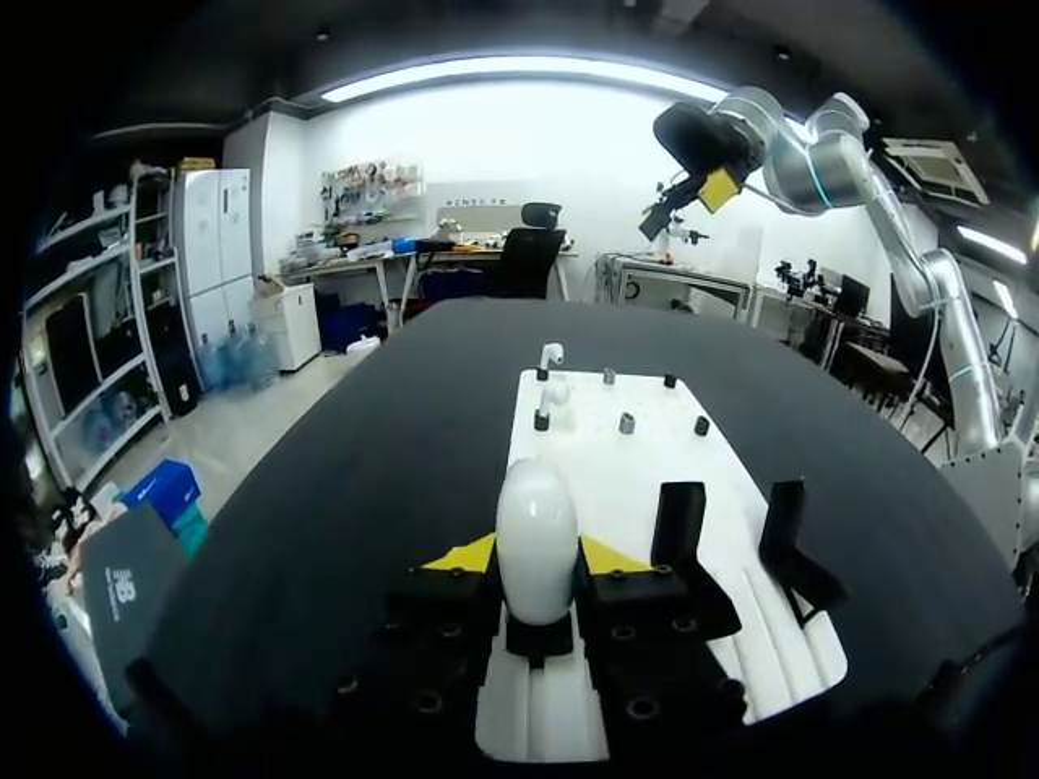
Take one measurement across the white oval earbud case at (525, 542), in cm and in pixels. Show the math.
Actual size ~ 2.3 cm
Endpoints: (497, 542), (577, 542)
Apparent size = 577 - 497 = 80 px
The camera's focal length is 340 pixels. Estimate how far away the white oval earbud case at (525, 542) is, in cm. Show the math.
Distance = focal length * actual size / apparent size = 340 * 2.3 / 80 = 9.8 cm
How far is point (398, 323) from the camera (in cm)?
251.9
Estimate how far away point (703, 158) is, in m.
0.259
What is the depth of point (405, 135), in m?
2.229
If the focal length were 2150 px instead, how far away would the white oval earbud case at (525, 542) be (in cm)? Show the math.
Distance = focal length * actual size / apparent size = 2150 * 2.3 / 80 = 61.8 cm
